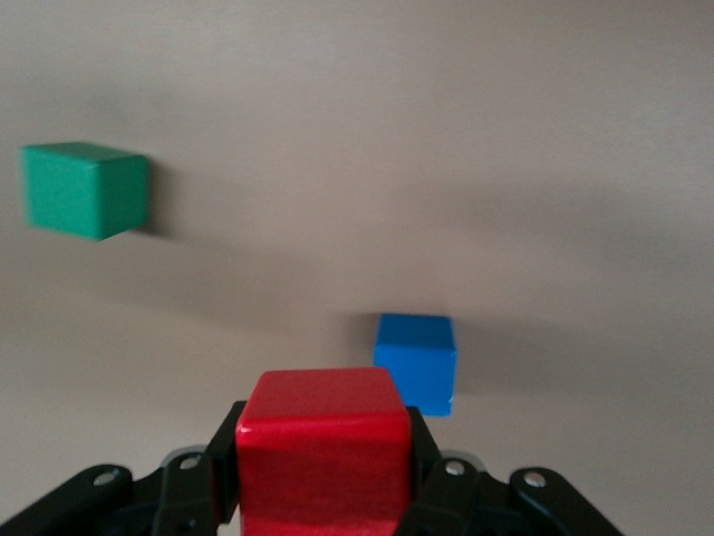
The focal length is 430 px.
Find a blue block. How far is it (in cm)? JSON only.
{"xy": [415, 346], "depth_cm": 26.1}
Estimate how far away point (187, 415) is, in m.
0.355
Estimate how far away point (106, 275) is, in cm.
32.2
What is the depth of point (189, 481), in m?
0.108
